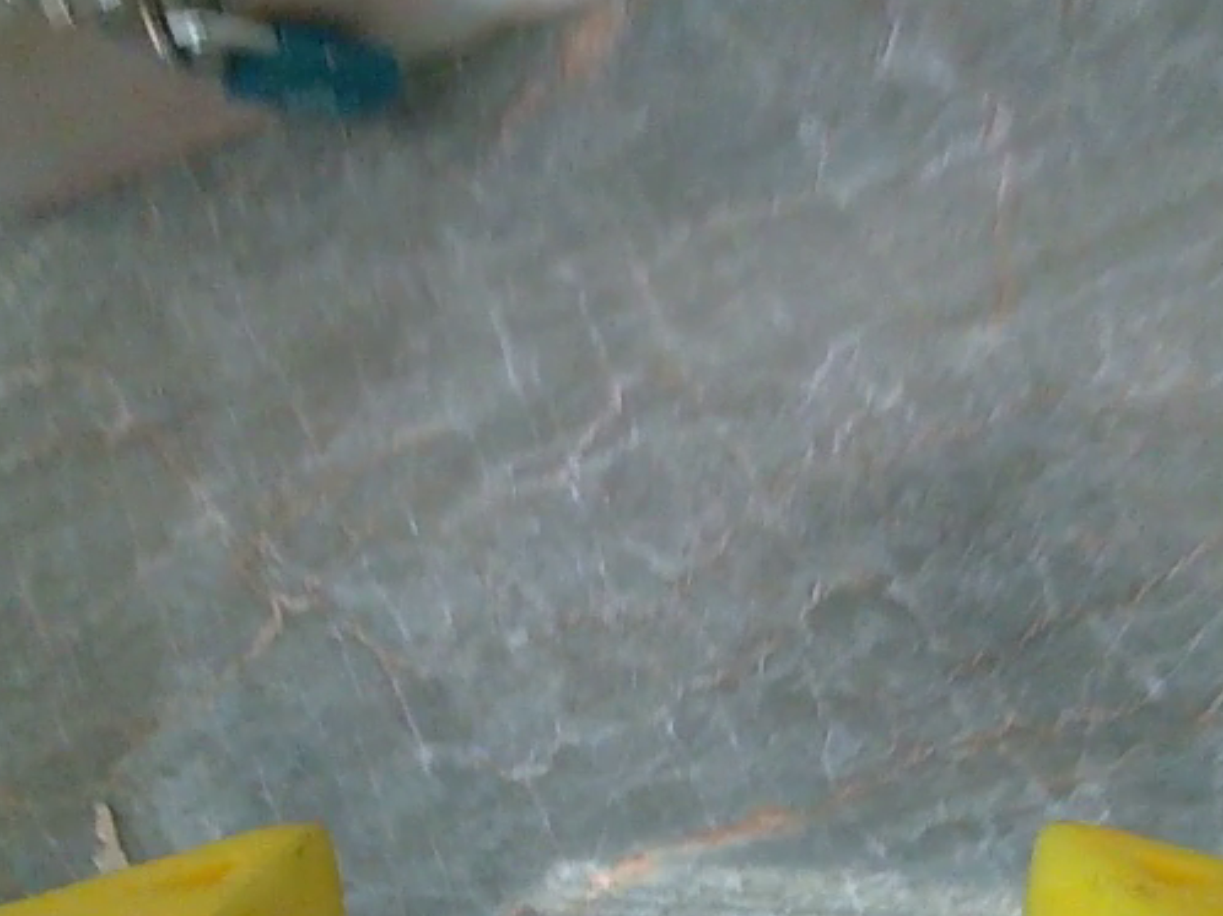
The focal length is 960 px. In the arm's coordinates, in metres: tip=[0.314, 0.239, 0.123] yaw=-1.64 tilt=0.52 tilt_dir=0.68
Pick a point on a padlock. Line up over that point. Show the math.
Padlock: at (318, 72)
Where the gripper would land: (872, 644)
Offset right in the picture ~ -0.105 m
Offset up in the picture ~ 0.113 m
Picture right, in the arm's axes = (cos(yaw), sin(yaw)) = (cos(-1.64), sin(-1.64)) = (-0.069, -0.998)
Picture up, in the arm's axes = (-sin(yaw), cos(yaw)) = (0.998, -0.069)
Move = offset right * picture right + offset up * picture up = -0.105 * (-0.069, -0.998) + 0.113 * (0.998, -0.069) = (0.120, 0.097) m
New position = tip + move = (0.314, 0.239) + (0.120, 0.097) = (0.434, 0.336) m
Distance to move = sqrt(0.120**2 + 0.097**2) = 0.154 m
Already lined up (within 0.02 m)? 0.154 >= 0.02, so no
